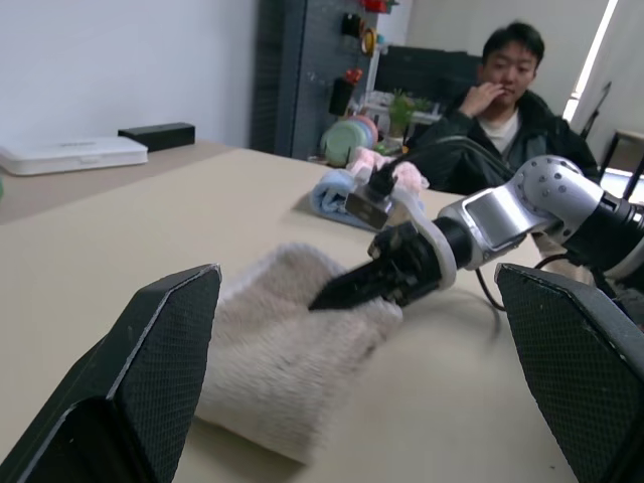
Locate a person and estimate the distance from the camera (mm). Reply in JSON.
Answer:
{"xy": [503, 112], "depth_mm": 1233}

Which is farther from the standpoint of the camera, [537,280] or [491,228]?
[491,228]

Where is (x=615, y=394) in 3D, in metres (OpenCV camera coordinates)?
(0.046, 0.024, 0.062)

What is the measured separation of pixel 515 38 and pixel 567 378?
129.4cm

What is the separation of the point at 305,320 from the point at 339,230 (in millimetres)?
248

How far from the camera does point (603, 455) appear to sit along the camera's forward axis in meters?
0.064

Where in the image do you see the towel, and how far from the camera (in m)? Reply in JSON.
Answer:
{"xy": [287, 356], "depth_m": 0.238}

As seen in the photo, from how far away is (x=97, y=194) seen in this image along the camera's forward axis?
51.9 cm

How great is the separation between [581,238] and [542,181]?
57 mm

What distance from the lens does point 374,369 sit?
27.6 centimetres

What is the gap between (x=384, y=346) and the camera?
30.5 cm

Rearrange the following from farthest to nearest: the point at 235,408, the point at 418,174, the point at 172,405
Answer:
the point at 418,174
the point at 235,408
the point at 172,405

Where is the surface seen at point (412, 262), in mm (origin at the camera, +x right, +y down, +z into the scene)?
(70, 15, 306)

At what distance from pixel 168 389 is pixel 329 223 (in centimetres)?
47.3

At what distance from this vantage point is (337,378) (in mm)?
233

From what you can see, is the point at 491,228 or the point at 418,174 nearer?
the point at 491,228

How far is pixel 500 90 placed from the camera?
44.85 inches

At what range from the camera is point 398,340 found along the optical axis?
315 millimetres

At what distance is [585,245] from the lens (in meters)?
0.318
